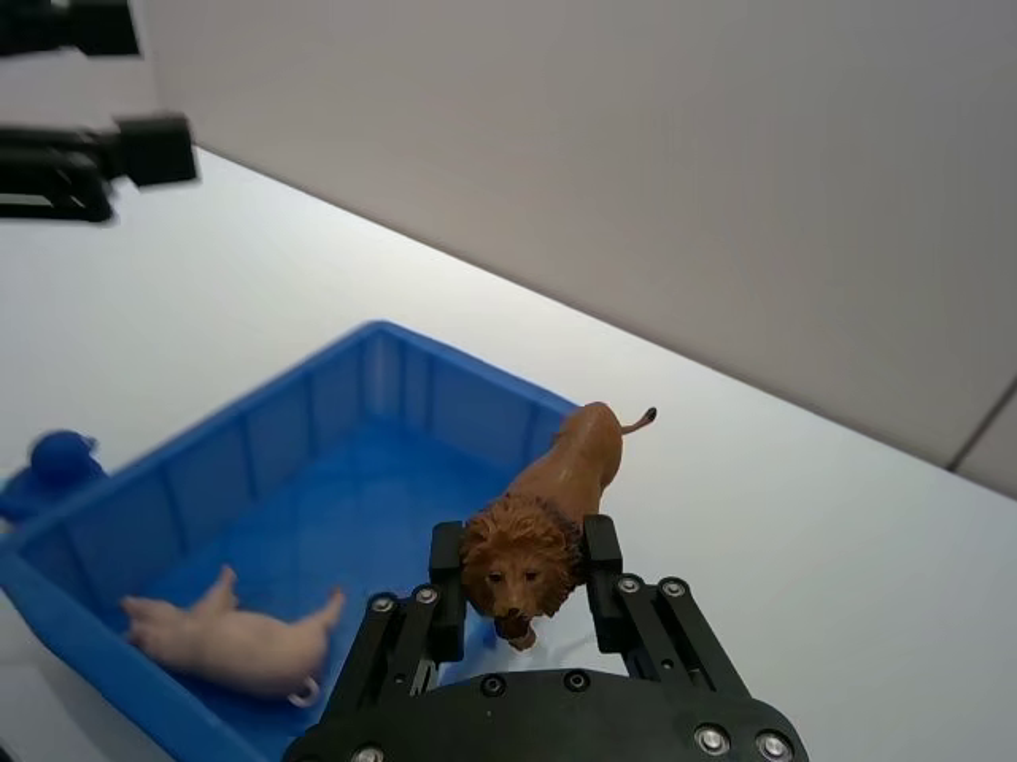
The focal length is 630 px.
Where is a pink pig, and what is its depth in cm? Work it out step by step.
Pixel: (248, 651)
Endpoints: (121, 603), (327, 649)
Size in pixels = sqrt((327 - 121)^2 + (649 - 603)^2) = 211 px
Real size: about 9.4 cm
Depth = focal length * real size / size in pixels = 630 * 9.4 / 211 = 28.1 cm
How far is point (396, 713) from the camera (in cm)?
10.8
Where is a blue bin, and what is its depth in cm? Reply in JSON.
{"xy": [315, 484], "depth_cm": 38.1}
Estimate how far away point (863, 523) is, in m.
0.43
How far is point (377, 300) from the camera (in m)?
0.57
